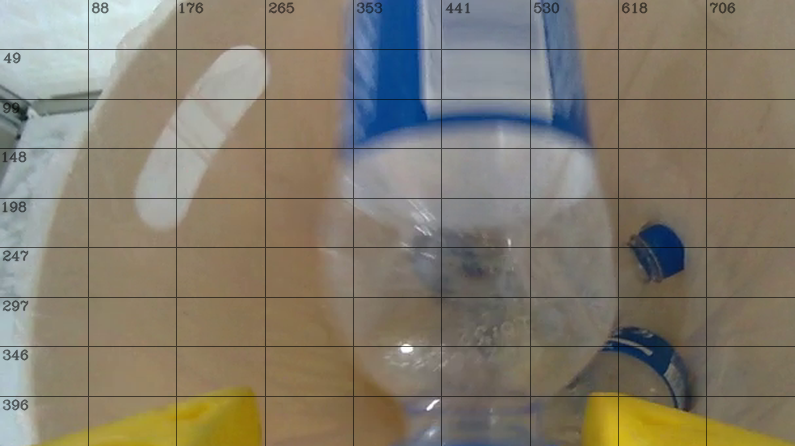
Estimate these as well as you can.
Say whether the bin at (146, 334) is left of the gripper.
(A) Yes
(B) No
(A) Yes
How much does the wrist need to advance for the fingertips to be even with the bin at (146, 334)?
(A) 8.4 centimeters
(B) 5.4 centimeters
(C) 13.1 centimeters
(A) 8.4 centimeters
